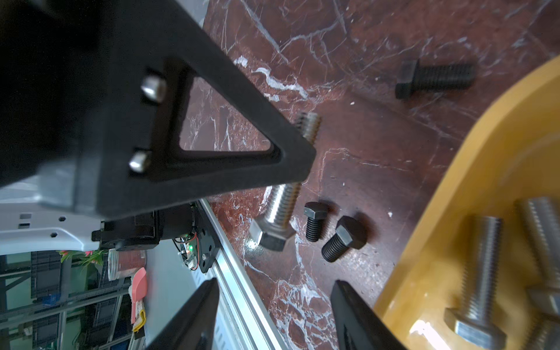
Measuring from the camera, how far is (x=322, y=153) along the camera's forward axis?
0.668 feet

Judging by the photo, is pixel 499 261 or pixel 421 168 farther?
pixel 421 168

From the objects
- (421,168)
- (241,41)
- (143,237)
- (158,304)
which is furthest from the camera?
(158,304)

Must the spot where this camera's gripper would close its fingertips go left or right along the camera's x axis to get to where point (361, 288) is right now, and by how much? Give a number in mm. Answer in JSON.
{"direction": "right", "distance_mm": 74}

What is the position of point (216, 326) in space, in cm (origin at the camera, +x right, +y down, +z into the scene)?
(-9.1, 22.6, 31.7)

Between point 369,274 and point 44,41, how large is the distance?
8.11 inches

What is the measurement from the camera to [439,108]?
138 millimetres

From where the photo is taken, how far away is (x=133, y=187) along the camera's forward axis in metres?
0.061

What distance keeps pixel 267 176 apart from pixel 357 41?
0.176 metres

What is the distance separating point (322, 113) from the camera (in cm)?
20.7

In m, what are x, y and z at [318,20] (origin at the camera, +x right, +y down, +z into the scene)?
(0.051, -0.161, 0.219)

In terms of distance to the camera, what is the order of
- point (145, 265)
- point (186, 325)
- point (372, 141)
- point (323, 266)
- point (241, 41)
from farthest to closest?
point (145, 265) > point (241, 41) > point (323, 266) > point (372, 141) > point (186, 325)

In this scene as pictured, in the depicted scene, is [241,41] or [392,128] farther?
[241,41]

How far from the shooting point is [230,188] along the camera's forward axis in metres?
0.077

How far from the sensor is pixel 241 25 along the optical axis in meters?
0.331

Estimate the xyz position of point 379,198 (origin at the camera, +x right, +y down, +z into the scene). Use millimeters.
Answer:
(87, 17, 162)

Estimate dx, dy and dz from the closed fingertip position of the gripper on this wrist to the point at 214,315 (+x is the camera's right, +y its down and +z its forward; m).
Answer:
(-0.028, 0.009, -0.005)

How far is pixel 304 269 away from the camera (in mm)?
209

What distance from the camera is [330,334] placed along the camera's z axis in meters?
0.183

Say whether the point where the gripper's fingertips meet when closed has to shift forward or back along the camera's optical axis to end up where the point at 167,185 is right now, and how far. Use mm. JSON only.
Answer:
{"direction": "back", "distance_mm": 30}

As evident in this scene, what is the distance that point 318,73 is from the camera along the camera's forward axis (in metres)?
0.214

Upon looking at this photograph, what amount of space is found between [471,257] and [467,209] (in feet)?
0.083

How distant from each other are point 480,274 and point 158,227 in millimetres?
377

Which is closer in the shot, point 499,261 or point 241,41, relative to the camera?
point 499,261

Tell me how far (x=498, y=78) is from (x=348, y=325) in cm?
16.0

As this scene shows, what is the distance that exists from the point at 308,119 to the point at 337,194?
0.110m

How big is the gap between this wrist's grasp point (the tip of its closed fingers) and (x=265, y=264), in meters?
0.165
